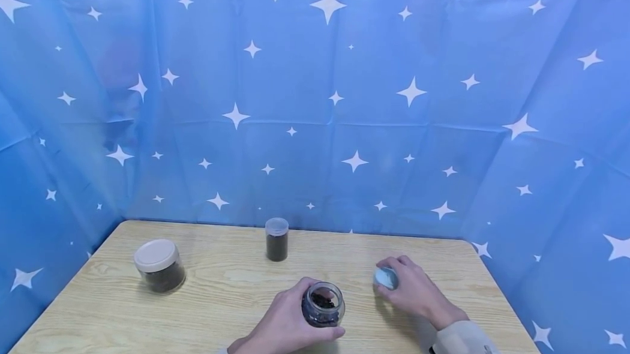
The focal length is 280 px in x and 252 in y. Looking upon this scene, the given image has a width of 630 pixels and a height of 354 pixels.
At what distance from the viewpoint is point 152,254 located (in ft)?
1.82

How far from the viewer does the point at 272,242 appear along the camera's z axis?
2.222 feet

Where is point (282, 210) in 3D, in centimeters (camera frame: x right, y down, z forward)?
(-8.9, 10.3, 76.8)

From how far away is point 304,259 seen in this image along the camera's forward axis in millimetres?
719

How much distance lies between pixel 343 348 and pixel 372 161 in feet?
1.46

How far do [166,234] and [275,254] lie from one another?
312 mm

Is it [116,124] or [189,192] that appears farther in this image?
[189,192]

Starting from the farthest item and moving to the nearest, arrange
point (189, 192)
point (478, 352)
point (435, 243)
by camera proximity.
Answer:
point (435, 243), point (189, 192), point (478, 352)

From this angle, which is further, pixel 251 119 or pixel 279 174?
pixel 279 174

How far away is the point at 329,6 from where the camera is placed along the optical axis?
510mm

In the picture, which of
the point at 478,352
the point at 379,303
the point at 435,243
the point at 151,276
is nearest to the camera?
the point at 478,352

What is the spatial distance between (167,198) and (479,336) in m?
0.74

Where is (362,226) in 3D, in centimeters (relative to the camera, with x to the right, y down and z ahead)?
(13.0, 15.4, 79.8)

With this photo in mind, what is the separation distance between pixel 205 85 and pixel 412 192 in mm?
567

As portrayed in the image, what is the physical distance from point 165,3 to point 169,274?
1.918 ft

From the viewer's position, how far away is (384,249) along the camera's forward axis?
76.9cm

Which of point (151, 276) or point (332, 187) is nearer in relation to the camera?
point (151, 276)

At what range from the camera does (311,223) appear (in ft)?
2.59

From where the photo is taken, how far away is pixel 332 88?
597mm

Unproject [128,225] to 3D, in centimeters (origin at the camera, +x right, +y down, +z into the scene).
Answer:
(-52.7, 15.3, 76.4)

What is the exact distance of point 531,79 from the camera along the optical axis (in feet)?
1.84

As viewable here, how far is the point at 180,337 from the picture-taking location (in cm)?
52.3

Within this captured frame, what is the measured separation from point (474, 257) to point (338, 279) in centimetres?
38.4
